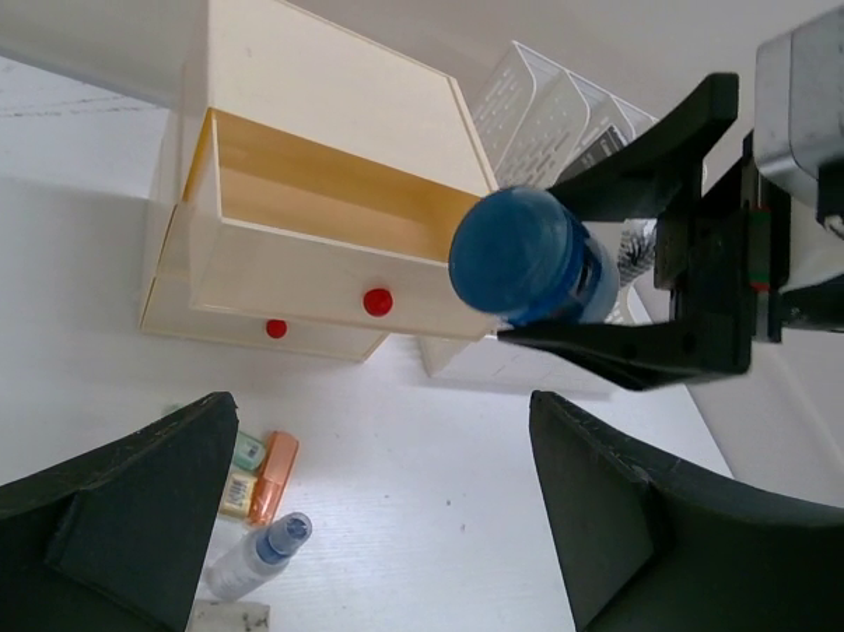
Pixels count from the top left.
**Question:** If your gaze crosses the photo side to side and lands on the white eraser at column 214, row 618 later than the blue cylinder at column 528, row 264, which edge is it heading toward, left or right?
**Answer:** Left.

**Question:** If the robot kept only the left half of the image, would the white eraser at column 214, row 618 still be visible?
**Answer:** Yes.

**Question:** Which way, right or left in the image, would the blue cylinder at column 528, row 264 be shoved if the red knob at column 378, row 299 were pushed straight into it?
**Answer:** Right.

